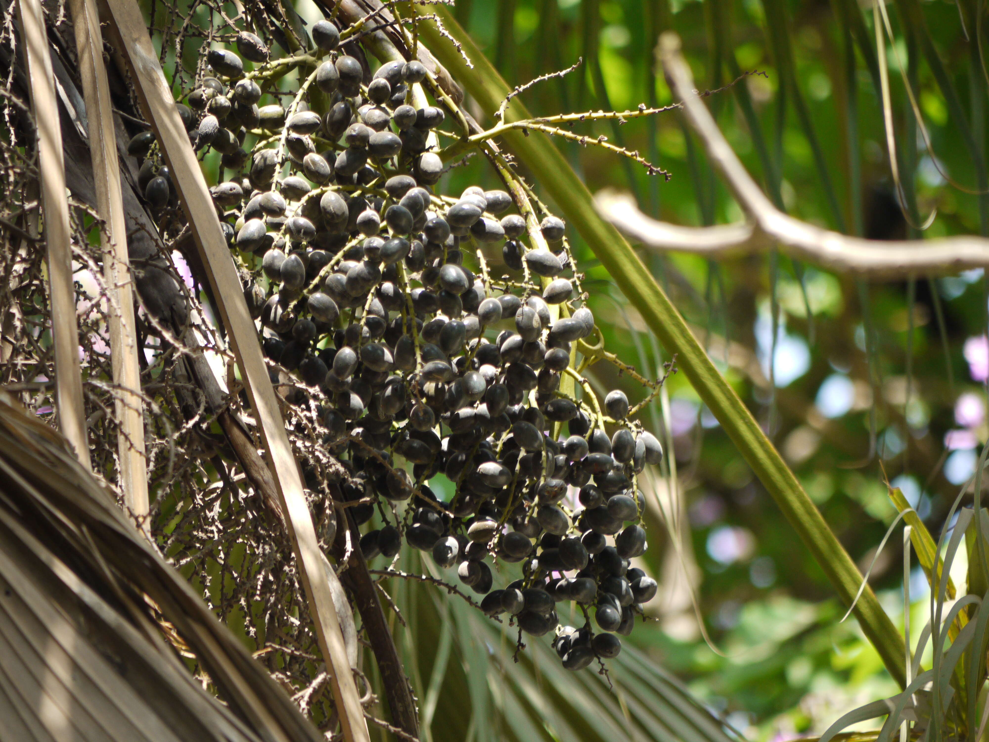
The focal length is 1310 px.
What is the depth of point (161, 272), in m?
0.65
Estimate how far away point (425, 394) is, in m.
0.66
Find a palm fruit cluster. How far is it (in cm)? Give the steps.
Pixel: (427, 337)
Edge pixels: (239, 36), (620, 644)
Size in pixels = sqrt((620 - 239)**2 + (644 - 36)**2) = 718 px
True size ~ 37.0 cm
Distance = focal length * true size / size in pixels = 1310 * 37.0 / 718 = 67.5 cm
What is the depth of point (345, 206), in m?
0.66
